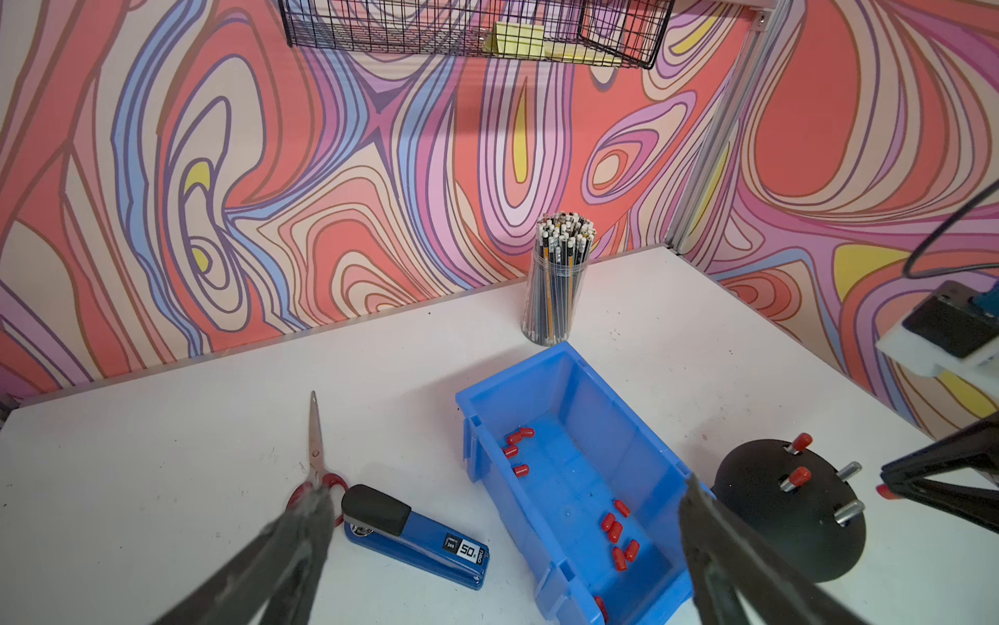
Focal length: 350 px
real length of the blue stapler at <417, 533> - 146 mm
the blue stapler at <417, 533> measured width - 50 mm
